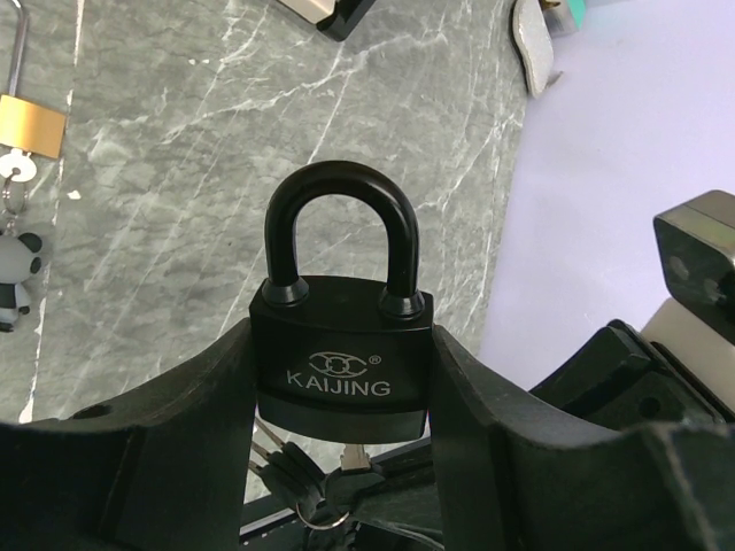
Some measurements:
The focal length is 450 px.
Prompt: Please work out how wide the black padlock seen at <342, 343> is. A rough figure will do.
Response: 52 millimeters

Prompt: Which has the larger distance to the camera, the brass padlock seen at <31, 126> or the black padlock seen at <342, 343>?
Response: the brass padlock

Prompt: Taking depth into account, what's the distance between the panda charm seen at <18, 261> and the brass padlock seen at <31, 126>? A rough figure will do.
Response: 73 millimeters

